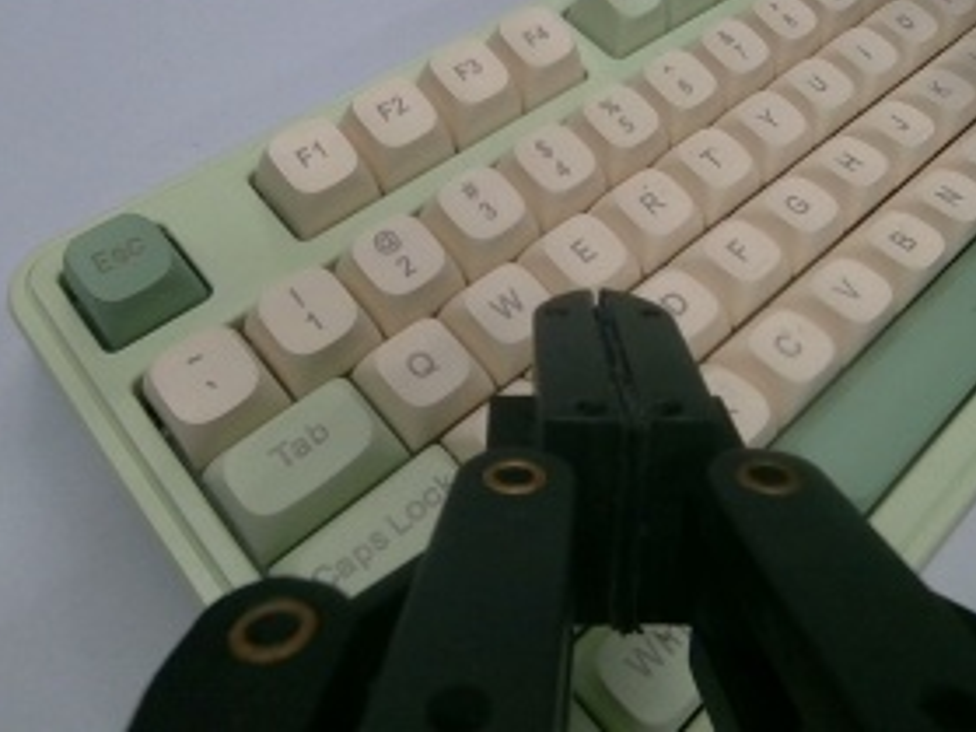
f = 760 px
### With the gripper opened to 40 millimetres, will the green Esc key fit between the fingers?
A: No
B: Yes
B

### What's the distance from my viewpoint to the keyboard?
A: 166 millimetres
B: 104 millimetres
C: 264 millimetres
A

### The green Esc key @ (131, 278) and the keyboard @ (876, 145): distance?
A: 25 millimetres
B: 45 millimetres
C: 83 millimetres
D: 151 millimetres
D

